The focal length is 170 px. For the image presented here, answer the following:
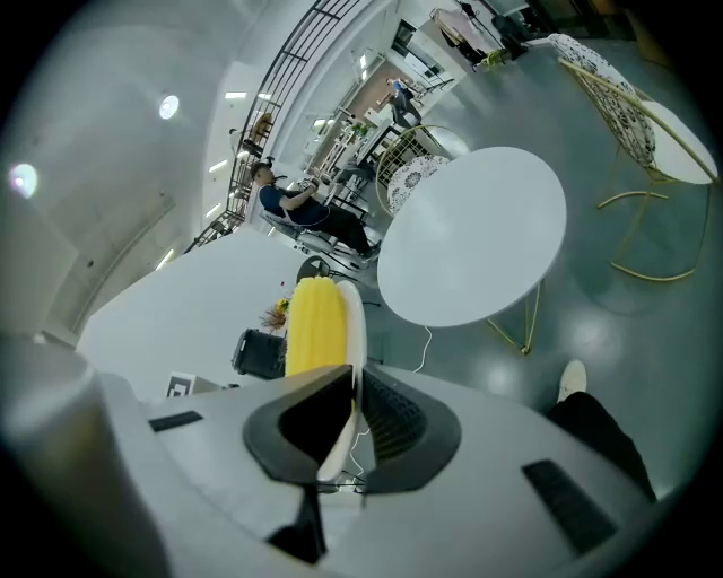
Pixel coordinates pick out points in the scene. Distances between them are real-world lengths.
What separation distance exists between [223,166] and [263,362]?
566.8 cm

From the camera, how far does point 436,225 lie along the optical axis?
40.2 centimetres

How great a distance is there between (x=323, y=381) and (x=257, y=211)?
6156 millimetres

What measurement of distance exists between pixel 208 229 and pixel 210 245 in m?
2.85

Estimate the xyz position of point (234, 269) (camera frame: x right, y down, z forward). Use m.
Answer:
(-2.209, -0.279, 2.576)

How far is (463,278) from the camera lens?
10.99 inches

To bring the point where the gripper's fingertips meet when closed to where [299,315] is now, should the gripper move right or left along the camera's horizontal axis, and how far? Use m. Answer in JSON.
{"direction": "left", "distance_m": 0.044}

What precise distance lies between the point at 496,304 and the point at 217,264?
3559 mm

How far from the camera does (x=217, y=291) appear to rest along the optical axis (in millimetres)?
2242

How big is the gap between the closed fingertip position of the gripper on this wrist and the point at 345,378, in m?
0.01

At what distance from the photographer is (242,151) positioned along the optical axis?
346.6 centimetres

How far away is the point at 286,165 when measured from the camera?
3.78 meters

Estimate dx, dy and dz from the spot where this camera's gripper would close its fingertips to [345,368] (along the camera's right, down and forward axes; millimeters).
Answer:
(-3, -1, -8)

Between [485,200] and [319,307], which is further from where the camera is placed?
[485,200]

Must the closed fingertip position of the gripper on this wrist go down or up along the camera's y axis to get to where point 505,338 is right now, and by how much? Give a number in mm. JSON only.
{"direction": "down", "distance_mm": 192}

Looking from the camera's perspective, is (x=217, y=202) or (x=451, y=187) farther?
(x=217, y=202)

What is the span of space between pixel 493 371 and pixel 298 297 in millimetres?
901

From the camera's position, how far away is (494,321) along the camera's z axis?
0.71 meters

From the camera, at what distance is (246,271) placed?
2.67 metres

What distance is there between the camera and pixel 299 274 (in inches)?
87.18

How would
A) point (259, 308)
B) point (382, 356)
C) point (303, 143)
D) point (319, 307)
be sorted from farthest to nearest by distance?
1. point (303, 143)
2. point (259, 308)
3. point (382, 356)
4. point (319, 307)

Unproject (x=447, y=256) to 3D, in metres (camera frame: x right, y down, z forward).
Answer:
(0.183, -0.060, 0.334)

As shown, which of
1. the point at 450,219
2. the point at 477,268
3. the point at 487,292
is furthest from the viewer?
the point at 450,219

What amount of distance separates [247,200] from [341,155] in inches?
130.33

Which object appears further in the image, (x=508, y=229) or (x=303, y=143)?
(x=303, y=143)

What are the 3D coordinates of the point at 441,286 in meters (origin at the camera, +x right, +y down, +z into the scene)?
(0.157, 0.002, 0.317)

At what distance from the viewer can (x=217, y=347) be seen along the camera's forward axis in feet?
6.11
